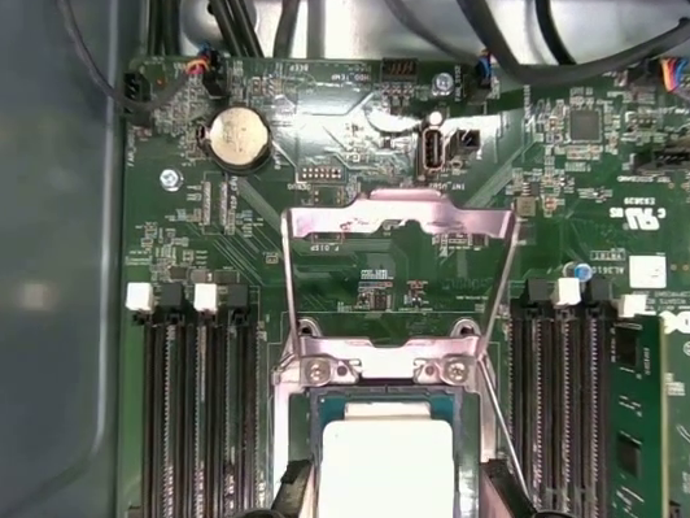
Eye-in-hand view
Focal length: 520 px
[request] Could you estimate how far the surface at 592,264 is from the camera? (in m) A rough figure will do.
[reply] 0.18
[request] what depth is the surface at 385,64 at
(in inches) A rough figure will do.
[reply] 7
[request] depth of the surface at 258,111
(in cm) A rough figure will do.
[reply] 18
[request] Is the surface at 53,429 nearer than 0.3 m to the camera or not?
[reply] Yes
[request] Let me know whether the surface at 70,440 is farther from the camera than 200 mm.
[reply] No
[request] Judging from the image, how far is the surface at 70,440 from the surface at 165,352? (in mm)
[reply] 37
